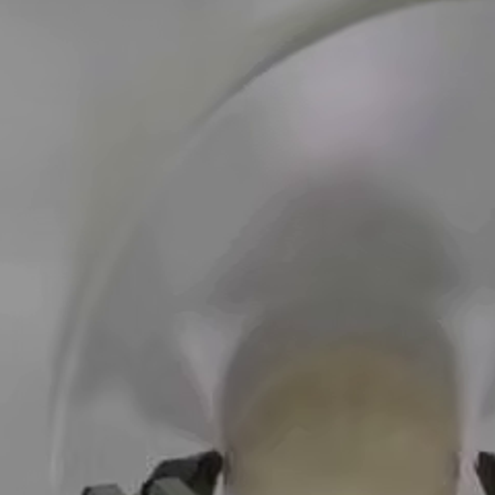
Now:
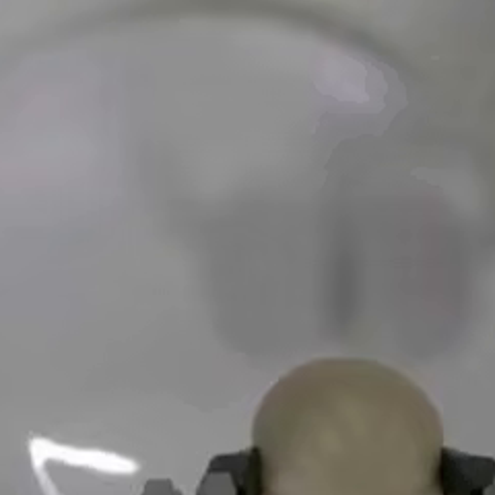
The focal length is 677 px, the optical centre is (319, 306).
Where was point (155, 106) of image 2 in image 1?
[426, 128]
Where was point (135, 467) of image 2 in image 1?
out of view
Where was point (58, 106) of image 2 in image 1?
[306, 135]
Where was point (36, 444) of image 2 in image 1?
out of view
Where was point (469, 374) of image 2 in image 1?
out of view
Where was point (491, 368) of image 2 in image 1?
out of view
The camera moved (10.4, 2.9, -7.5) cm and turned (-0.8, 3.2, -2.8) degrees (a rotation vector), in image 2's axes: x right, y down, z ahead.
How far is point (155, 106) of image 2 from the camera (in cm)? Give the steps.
Match in image 1: (426, 128)
Lens distortion: small
Without the rotation = (426, 128) rotated by (0.8, -3.2, 2.8) degrees = (397, 124)
Parallax in x = 397 - 155 = 242 px
Pixels from centre = 397 - 319 = 78 px
Depth = (focal length * move right - pixels from centre * move ahead) / parallax = (677 * 10.4 - 78 * (-7.5)) / 242 = (7040.8 - (-585)) / 242 = 7625.8 / 242 = 31.5 cm
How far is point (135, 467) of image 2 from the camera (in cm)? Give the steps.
Match in image 1: out of view, so can't triangulate
Depth ~ 32.6 cm
